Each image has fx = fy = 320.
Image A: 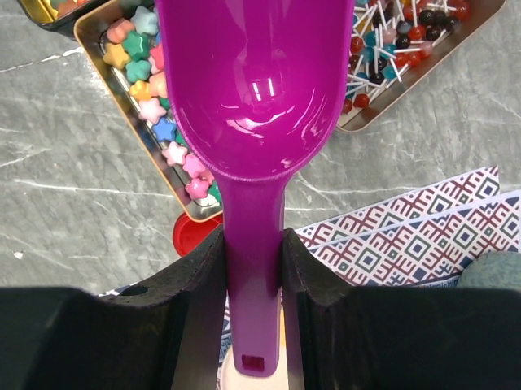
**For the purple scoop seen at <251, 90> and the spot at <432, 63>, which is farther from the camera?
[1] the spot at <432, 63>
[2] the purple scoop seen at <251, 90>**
[1] the spot at <432, 63>

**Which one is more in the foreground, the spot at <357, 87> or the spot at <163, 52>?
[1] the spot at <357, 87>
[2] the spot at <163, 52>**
[2] the spot at <163, 52>

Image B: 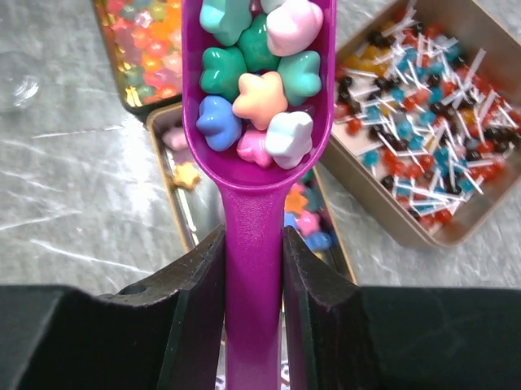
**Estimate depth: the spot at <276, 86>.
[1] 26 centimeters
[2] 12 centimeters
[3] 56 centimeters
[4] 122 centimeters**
[2] 12 centimeters

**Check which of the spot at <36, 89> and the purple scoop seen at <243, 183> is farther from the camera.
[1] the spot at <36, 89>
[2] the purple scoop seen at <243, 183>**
[1] the spot at <36, 89>

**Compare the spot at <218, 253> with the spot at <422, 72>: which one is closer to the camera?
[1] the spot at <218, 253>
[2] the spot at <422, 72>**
[1] the spot at <218, 253>

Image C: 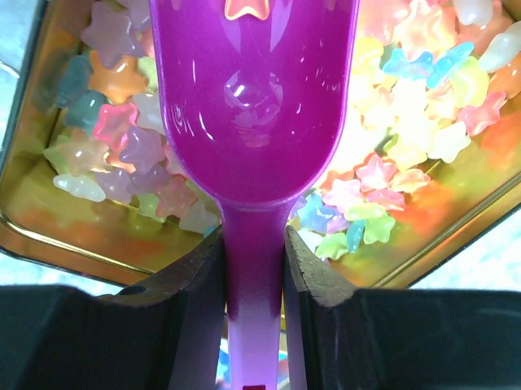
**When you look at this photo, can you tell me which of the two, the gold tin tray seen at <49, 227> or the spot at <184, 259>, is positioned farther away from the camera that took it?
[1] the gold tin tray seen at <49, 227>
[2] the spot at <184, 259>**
[1] the gold tin tray seen at <49, 227>

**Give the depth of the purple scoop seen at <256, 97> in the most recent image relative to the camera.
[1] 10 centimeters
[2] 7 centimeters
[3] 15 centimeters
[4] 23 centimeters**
[1] 10 centimeters

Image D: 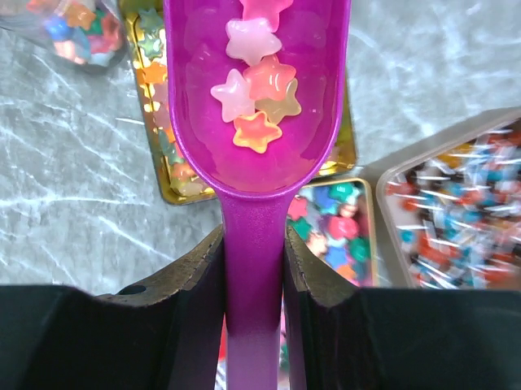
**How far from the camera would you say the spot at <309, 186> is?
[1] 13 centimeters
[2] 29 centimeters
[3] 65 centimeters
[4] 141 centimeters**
[2] 29 centimeters

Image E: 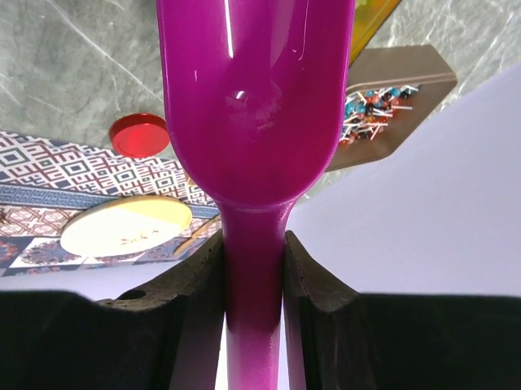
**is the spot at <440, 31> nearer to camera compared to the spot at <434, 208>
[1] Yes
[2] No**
[1] Yes

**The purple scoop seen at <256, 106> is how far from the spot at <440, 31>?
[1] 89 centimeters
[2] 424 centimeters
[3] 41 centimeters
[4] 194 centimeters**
[3] 41 centimeters

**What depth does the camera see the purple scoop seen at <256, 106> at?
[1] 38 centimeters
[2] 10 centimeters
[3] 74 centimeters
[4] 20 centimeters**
[2] 10 centimeters

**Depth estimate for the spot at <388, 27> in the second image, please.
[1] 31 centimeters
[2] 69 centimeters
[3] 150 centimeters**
[1] 31 centimeters

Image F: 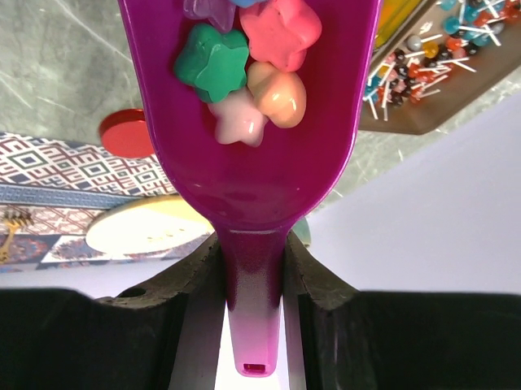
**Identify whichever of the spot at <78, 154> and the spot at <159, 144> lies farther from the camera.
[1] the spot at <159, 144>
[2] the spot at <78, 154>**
[2] the spot at <78, 154>

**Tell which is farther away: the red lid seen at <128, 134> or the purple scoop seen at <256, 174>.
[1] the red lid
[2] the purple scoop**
[1] the red lid

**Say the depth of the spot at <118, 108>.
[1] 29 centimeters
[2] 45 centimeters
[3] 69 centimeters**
[1] 29 centimeters

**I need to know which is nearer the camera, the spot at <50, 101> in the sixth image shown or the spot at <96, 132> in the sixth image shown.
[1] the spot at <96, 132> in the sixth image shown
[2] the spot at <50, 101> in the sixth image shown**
[2] the spot at <50, 101> in the sixth image shown

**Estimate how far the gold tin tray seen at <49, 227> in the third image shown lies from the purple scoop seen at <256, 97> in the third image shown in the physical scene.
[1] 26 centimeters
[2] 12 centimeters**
[2] 12 centimeters

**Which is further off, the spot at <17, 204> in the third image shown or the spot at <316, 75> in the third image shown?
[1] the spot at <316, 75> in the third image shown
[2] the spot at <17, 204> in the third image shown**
[2] the spot at <17, 204> in the third image shown

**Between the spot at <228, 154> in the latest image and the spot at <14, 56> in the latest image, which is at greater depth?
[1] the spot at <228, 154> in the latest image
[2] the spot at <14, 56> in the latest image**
[2] the spot at <14, 56> in the latest image

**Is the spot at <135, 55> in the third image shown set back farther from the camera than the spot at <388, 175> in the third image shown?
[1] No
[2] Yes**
[1] No

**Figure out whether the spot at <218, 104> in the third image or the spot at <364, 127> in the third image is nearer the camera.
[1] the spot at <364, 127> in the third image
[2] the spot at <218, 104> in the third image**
[2] the spot at <218, 104> in the third image

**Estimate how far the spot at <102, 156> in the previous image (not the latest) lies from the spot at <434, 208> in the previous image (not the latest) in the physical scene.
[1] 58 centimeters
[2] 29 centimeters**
[1] 58 centimeters

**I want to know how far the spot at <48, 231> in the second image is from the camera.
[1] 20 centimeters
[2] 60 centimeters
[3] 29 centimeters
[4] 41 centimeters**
[3] 29 centimeters

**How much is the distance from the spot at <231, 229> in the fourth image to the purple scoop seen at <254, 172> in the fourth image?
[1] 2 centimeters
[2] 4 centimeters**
[1] 2 centimeters

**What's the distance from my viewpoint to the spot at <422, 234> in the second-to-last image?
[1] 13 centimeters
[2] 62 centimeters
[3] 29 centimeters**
[2] 62 centimeters

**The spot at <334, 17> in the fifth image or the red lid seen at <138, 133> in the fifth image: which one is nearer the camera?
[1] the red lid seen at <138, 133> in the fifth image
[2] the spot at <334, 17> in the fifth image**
[2] the spot at <334, 17> in the fifth image

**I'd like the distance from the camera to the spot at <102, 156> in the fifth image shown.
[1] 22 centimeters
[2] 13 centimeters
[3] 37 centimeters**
[3] 37 centimeters

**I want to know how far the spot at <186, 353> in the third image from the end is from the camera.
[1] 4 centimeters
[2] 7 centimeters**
[2] 7 centimeters

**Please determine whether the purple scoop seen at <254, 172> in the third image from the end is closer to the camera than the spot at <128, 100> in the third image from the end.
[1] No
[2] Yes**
[2] Yes

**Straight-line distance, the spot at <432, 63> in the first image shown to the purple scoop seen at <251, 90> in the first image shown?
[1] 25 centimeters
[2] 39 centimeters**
[1] 25 centimeters

